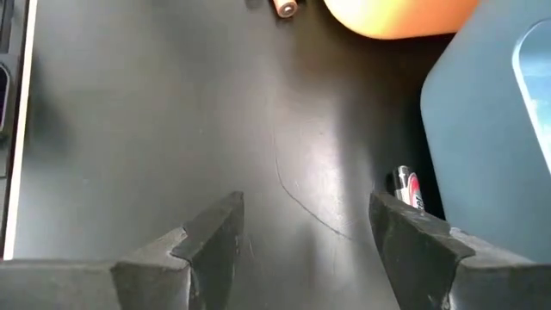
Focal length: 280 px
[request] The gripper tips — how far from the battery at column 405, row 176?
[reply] Around 0.084 m, I'd say.
